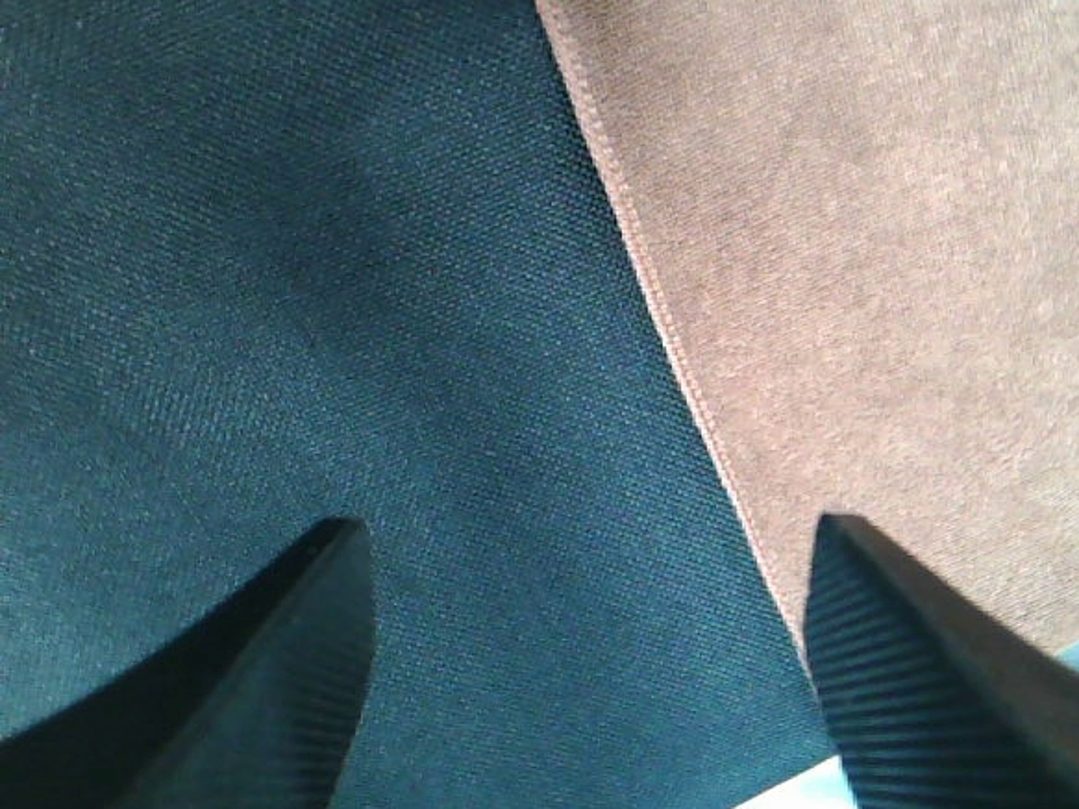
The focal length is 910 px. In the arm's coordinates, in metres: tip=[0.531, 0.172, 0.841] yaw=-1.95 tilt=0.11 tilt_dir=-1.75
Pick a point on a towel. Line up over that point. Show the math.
Towel: at (926, 217)
Spot straight below the gripper: (532, 324)
Gap right in the picture ≈ 0.097 m
Gap up in the picture ≈ 0.026 m
Picture right, in the arm's axes = (cos(yaw), sin(yaw)) = (cos(-1.95), sin(-1.95)) = (-0.370, -0.929)
Picture up, in the arm's axes = (-sin(yaw), cos(yaw)) = (0.929, -0.370)
Move = gap right × picture right + gap up × picture up = 0.097 × (-0.370, -0.929) + 0.026 × (0.929, -0.370) = (-0.012, -0.100) m
New position = tip + move = (0.531, 0.172) + (-0.012, -0.100) = (0.519, 0.072) m
Distance to move = √((-0.012)² + (-0.100)²) = 0.101 m
Lined up before moving (within 0.02 m)? 0.101 ≥ 0.02, so no
